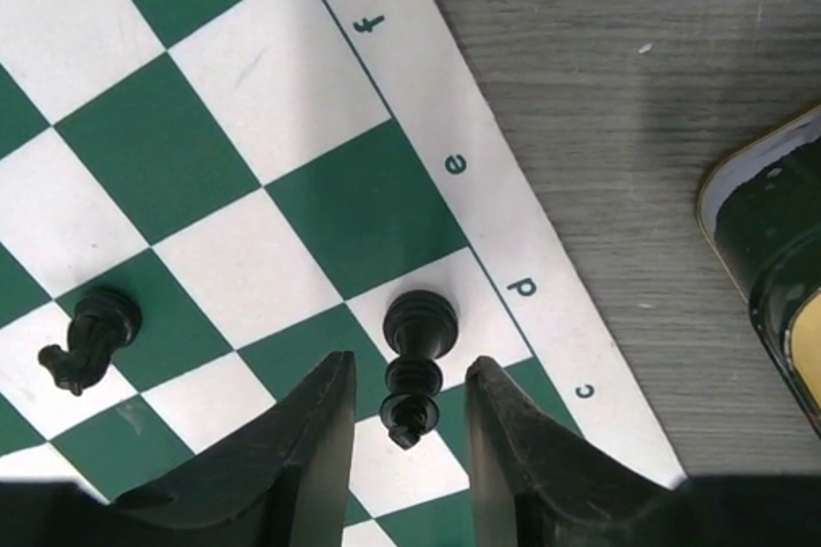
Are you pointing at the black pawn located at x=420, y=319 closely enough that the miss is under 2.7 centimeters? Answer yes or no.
Yes.
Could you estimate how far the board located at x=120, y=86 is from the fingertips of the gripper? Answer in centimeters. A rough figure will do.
9 centimeters.
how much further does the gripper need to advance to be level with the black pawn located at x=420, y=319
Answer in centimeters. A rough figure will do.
2 centimeters.
